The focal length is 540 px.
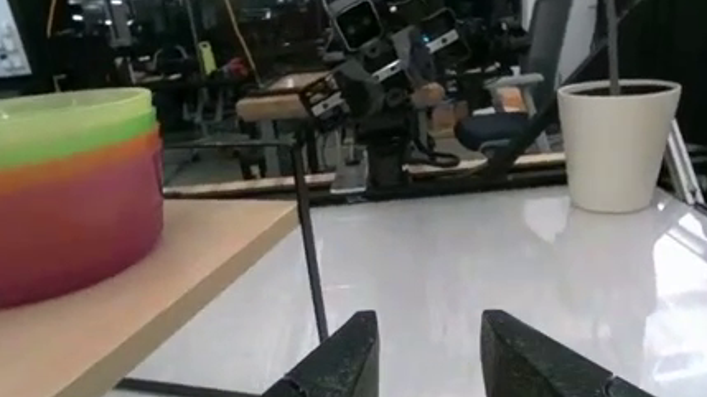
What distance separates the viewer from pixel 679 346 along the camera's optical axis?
39.3cm

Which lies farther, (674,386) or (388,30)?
(388,30)

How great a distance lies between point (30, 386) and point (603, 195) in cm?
64.2

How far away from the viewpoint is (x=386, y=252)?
63.0 cm

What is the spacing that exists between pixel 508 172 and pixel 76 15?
17.228ft

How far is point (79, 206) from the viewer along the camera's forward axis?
0.211 m

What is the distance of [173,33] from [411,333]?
16.903 ft

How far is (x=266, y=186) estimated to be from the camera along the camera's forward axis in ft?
2.874

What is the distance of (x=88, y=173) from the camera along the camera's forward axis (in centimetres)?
21.2

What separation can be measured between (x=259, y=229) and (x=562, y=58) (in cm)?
302.7

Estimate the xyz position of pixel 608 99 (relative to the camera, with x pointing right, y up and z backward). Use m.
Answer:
(0.291, 0.112, -0.602)

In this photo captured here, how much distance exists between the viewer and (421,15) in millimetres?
594

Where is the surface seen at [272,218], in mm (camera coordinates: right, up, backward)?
(-42, -11, -286)

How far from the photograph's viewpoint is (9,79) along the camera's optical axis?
16.601 feet

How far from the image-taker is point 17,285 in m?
0.207

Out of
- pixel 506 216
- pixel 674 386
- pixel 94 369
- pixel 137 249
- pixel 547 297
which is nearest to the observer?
pixel 94 369

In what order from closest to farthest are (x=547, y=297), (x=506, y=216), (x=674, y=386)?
1. (x=674, y=386)
2. (x=547, y=297)
3. (x=506, y=216)

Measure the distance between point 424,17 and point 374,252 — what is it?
26.9 centimetres

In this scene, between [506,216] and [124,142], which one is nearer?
[124,142]

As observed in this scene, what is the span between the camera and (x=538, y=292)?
1.644 feet

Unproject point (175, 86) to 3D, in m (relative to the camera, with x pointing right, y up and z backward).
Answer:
(-1.648, 1.031, -5.149)

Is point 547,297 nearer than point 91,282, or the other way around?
point 91,282

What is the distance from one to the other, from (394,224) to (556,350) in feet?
2.079
